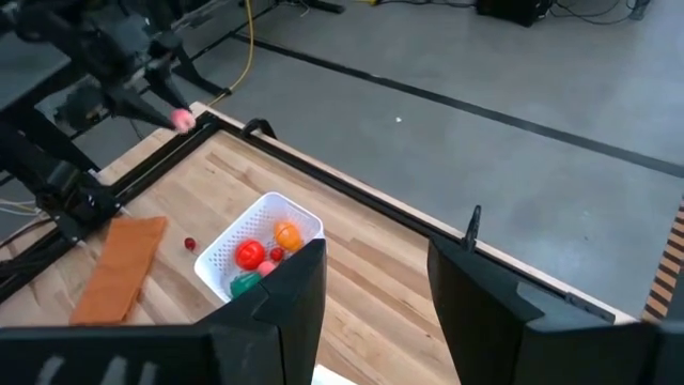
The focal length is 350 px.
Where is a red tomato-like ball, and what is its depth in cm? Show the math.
Position in the image: (250, 251)
Edges: (239, 266), (259, 243)
Apparent span = sqrt((259 - 239)^2 + (266 - 243)^2) = 30 px
Physical span ≈ 5.3 cm
Depth = focal length * physical span / apparent span = 350 * 5.3 / 30 = 61.8 cm
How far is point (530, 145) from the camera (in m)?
1.87
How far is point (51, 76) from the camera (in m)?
1.04
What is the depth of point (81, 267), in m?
0.72
